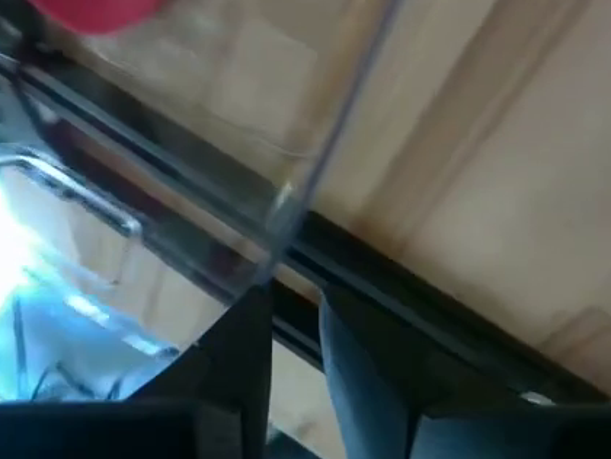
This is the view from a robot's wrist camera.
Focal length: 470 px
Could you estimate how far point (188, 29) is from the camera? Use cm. Its depth is about 19.6cm.
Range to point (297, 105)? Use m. Roughly 0.197m.
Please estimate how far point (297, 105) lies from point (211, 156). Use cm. Estimated: 5.5cm.
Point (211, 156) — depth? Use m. The depth is 0.227m.
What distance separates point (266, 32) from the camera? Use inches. Maybe 7.3in.
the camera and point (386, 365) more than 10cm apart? No
